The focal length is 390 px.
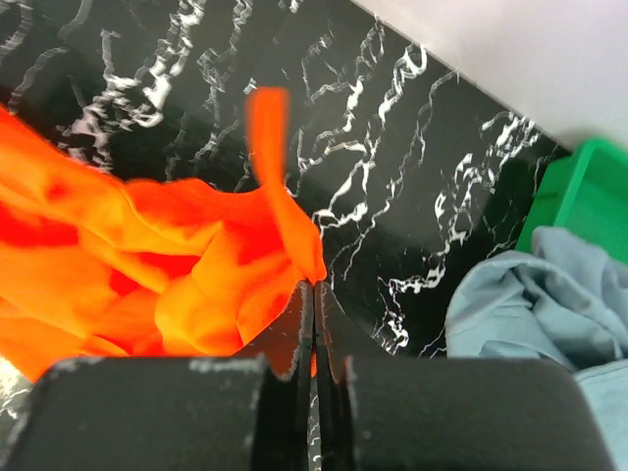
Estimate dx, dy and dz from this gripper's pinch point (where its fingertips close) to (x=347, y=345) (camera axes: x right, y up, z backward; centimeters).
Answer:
(0.8, -0.4, 6.4)

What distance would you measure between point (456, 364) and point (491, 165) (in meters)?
0.43

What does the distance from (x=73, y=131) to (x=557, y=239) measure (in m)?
0.44

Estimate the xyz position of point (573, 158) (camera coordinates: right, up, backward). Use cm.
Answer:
(25.3, 8.0, -37.6)

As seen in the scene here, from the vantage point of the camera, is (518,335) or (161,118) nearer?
(518,335)

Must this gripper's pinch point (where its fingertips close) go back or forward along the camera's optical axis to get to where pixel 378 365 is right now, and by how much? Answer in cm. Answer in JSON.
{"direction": "back", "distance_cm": 11.0}

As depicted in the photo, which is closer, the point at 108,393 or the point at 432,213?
the point at 108,393

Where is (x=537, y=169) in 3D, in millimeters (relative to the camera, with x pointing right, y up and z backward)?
(246, 79, -427)

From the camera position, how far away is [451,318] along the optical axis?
29.5cm

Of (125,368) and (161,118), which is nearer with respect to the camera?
(125,368)

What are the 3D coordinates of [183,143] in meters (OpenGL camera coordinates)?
(-0.124, 0.089, -0.354)

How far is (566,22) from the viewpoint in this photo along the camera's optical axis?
11.55 inches

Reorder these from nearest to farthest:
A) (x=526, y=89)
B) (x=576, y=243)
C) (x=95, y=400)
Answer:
(x=95, y=400) → (x=576, y=243) → (x=526, y=89)

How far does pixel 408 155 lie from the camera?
0.40 meters

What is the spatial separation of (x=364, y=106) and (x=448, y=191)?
0.13 metres

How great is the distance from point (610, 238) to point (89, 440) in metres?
0.55

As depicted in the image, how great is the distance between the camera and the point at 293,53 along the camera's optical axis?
37.3cm

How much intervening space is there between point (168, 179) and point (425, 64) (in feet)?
0.93

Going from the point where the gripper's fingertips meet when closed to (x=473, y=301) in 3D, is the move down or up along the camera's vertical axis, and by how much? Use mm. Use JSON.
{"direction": "down", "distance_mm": 29}

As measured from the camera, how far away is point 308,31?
375 mm

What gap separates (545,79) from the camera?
358mm

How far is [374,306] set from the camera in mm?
391

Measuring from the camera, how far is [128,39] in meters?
0.34

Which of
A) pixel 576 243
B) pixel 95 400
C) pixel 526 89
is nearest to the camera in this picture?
pixel 95 400

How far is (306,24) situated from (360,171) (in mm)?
154

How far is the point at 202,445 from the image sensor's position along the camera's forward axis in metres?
0.03

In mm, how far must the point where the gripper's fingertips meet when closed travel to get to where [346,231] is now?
240
